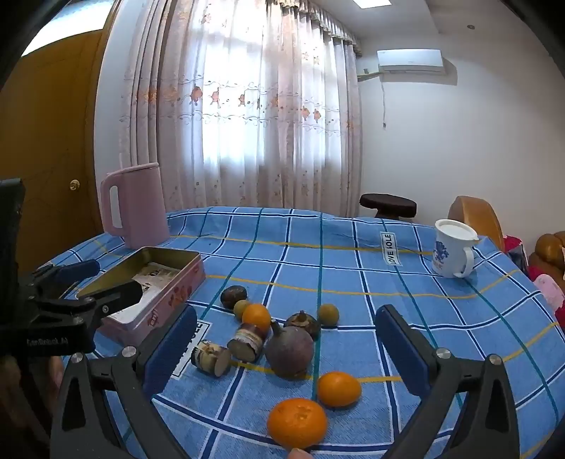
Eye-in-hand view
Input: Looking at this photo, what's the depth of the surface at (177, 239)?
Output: 53.2 centimeters.
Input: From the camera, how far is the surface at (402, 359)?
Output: 7.2 centimeters.
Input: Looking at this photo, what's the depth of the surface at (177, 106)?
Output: 91.3 centimeters.
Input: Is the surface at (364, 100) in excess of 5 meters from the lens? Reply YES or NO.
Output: NO.
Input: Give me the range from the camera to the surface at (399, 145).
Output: 206.1 centimeters.
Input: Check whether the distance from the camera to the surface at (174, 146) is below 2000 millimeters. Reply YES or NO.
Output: YES.
